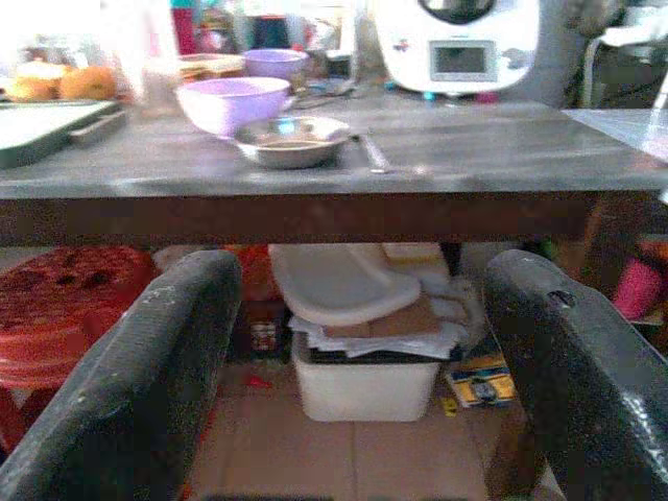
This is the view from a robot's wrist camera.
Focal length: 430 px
Weighing the spot at (x=253, y=47) against the spot at (x=196, y=304) for camera distance, the nearer is the spot at (x=196, y=304).
The spot at (x=566, y=133) is at a depth of 56.4cm.
For the spot at (x=30, y=37) versus the spot at (x=264, y=182), the deeper object is the spot at (x=30, y=37).
The camera is separated from the spot at (x=433, y=232) by 48.6cm.
